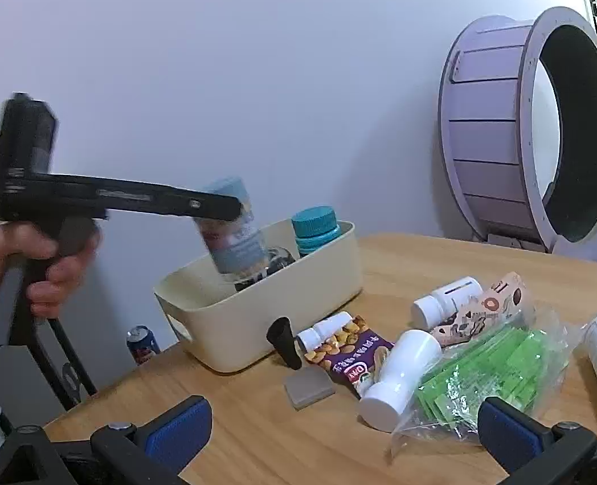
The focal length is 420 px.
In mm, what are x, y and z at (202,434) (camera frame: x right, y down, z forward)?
(-31, 59, 121)

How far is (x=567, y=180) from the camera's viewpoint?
1435 millimetres

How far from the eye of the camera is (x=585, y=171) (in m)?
1.383

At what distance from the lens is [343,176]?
115.4 cm

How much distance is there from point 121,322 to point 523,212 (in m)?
1.051

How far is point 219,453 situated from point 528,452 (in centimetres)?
23.7

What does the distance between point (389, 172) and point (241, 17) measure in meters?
0.612

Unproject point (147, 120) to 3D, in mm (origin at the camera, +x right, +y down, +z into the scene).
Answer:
(-336, -275, 877)

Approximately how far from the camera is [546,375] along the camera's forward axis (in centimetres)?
22.4

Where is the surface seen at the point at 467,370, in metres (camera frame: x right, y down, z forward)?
(0.104, 0.077, 0.239)

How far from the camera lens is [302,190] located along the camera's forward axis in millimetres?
1101

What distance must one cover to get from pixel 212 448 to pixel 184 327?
129 millimetres

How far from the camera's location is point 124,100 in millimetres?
842

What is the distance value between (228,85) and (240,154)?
0.172m

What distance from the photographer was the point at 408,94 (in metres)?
1.209

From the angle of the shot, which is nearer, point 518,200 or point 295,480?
point 295,480

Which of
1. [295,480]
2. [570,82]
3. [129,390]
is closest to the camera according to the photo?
[295,480]

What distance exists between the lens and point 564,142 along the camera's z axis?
57.60 inches

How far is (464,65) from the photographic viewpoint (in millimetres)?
1076

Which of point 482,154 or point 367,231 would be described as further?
point 367,231

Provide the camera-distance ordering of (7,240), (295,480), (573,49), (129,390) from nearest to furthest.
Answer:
1. (295,480)
2. (7,240)
3. (129,390)
4. (573,49)

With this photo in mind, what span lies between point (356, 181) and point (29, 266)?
0.992 m

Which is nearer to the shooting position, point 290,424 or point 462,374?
point 462,374
